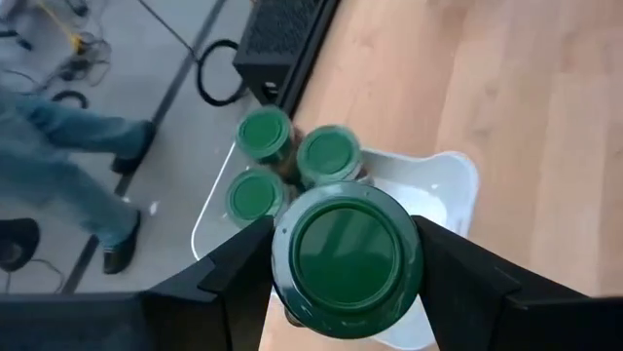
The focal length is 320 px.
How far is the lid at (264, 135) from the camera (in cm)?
23.4
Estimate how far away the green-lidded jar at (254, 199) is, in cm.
21.5
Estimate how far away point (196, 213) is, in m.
1.333
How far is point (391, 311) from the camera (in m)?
0.085
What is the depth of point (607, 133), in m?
0.277
